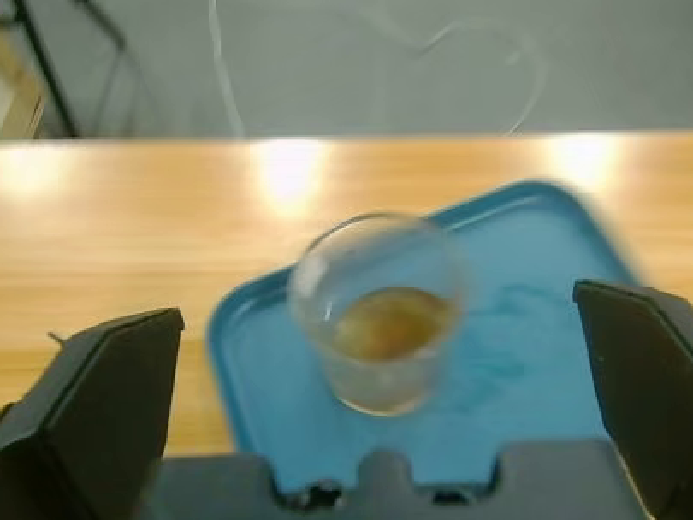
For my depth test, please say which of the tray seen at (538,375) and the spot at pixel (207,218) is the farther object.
The spot at pixel (207,218), by depth.

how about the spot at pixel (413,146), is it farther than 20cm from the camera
Yes

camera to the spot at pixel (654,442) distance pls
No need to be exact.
8cm or so.

